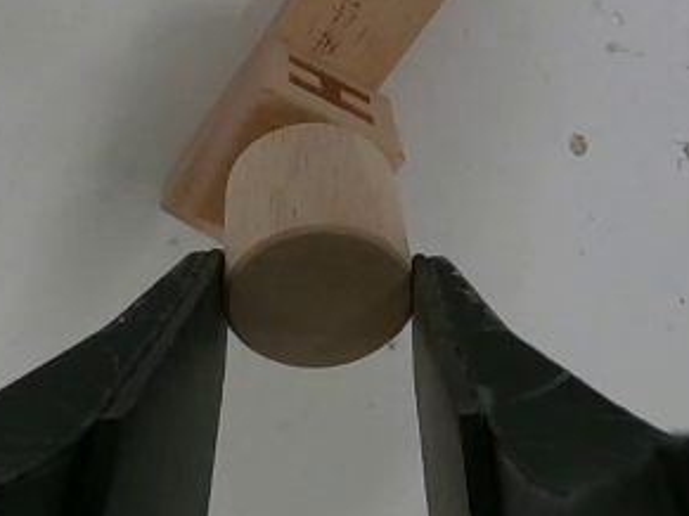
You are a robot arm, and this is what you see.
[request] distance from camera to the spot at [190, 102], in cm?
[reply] It's roughly 20.5 centimetres from the lens.
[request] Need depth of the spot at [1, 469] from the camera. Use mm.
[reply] That's 69 millimetres.
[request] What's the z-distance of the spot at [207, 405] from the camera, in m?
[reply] Roughly 0.134 metres.
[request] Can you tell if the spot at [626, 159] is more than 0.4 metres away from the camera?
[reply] No
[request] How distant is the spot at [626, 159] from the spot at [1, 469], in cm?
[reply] Roughly 18.1 centimetres.
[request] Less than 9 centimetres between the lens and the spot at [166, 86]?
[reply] No
